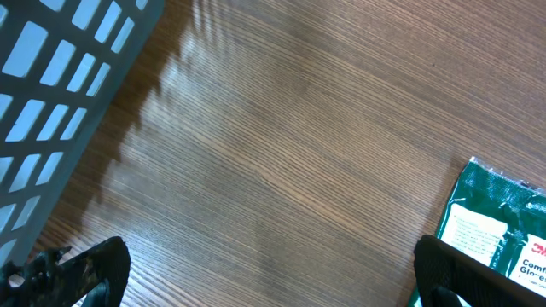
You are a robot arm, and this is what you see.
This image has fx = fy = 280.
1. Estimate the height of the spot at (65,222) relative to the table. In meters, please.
0.000 meters.
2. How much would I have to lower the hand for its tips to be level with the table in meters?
0.158 meters.
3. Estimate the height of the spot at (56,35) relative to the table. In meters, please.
0.108 meters.
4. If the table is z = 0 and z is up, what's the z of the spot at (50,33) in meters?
0.113 meters.
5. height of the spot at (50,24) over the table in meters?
0.116 meters.
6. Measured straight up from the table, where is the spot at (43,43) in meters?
0.114 meters.
